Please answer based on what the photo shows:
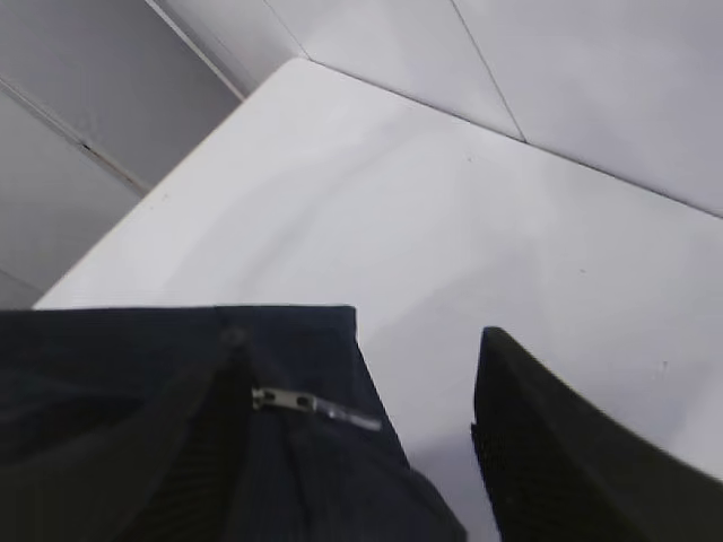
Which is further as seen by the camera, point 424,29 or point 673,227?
point 424,29

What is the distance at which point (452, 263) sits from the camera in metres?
0.403

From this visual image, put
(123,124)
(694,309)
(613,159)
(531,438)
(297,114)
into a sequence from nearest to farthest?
(531,438)
(694,309)
(613,159)
(297,114)
(123,124)

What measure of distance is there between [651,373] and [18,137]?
4.260 feet

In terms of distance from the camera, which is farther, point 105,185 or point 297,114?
point 105,185

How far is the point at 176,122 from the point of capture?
1337 mm

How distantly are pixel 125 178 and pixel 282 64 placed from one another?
717 mm

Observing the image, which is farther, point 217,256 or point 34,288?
point 34,288

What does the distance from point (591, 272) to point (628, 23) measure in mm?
148

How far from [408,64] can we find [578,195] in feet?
0.643

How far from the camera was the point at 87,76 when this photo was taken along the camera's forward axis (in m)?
1.198

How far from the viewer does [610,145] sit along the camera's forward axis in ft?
1.114

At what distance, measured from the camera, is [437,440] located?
0.332 m

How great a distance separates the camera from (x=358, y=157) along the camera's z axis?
0.548 meters

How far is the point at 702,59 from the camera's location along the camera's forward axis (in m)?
0.232

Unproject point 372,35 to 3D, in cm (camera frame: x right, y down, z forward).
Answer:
(0.7, -18.9, 49.0)

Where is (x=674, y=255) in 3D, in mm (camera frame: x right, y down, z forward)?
(175, 3, 315)

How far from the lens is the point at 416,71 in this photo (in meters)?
0.481

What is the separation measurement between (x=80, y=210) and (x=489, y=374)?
1407 millimetres

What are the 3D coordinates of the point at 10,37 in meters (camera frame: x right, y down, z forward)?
(-0.697, -0.419, 1.099)

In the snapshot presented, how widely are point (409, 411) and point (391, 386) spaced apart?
0.077 feet

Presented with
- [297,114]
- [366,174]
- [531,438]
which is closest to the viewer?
[531,438]

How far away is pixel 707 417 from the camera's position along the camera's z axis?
0.868 ft
